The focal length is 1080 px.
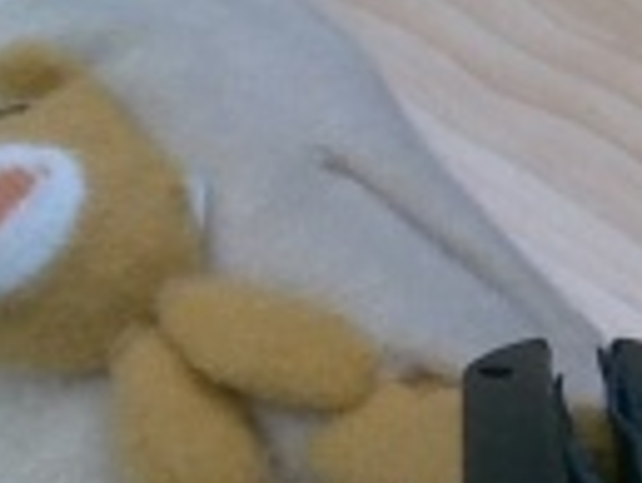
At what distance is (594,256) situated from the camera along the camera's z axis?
0.236m

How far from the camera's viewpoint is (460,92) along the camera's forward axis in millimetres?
260

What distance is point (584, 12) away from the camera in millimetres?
271

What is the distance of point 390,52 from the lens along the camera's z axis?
0.873 ft
